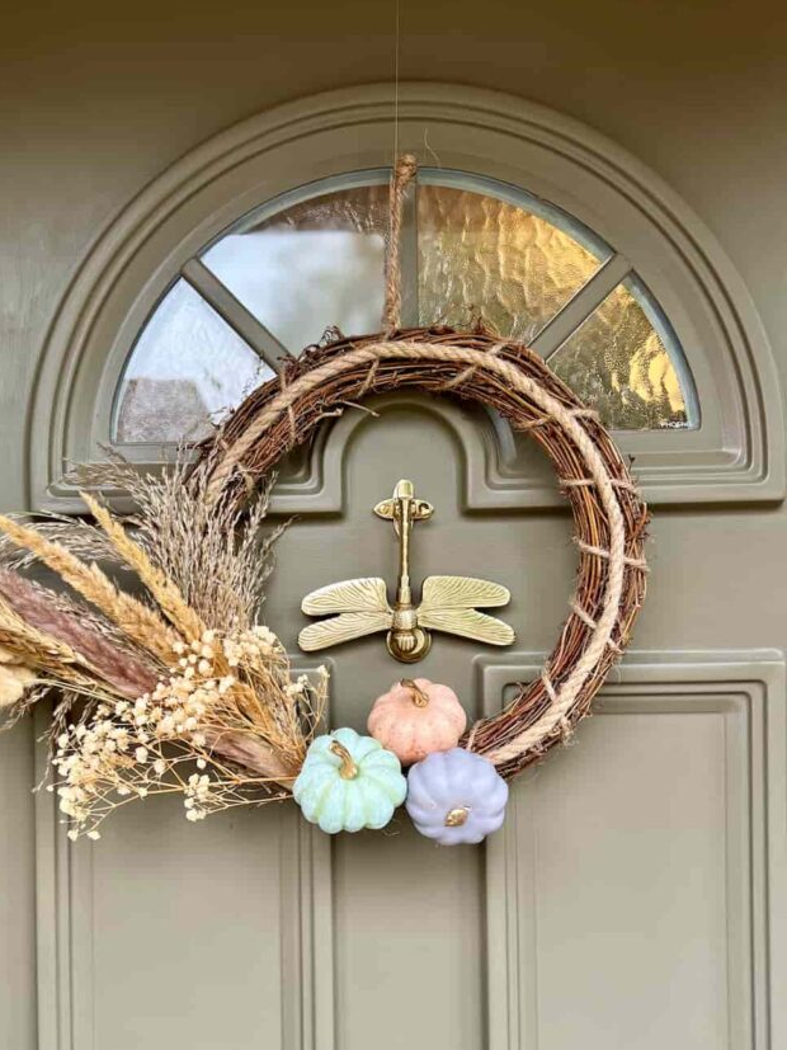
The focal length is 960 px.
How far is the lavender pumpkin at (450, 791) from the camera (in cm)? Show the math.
Edges: (406, 796), (508, 796)
Actual size ≈ 7.8 cm
Apparent size = 508 − 406 = 102 px
Depth = focal length × actual size ÷ apparent size = 960 × 7.8 ÷ 102 = 73.4 cm
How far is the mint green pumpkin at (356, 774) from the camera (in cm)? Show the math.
Edges: (293, 785), (407, 785)
Actual size ≈ 8.6 cm
Apparent size = 407 − 293 = 114 px
Depth = focal length × actual size ÷ apparent size = 960 × 8.6 ÷ 114 = 72.4 cm
